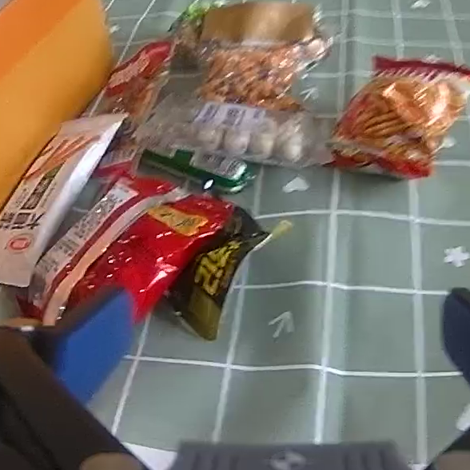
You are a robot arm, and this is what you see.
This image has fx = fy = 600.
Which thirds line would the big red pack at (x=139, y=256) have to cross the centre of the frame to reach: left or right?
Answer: Right.
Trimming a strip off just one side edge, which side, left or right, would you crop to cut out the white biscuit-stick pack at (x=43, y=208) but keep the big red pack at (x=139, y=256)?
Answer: Left.
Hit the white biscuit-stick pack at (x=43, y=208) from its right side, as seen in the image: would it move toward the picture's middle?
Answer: No.
